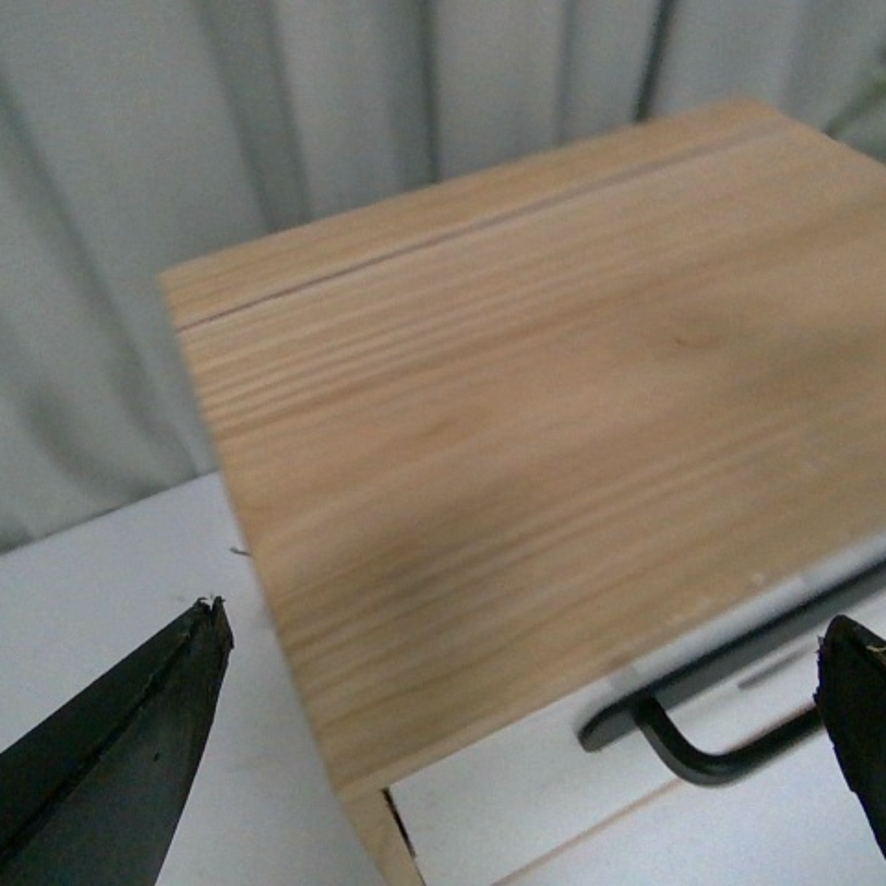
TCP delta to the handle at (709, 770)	Right by 7.3 centimeters, down by 12.9 centimeters, forward by 7.0 centimeters
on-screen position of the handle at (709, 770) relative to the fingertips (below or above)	Below
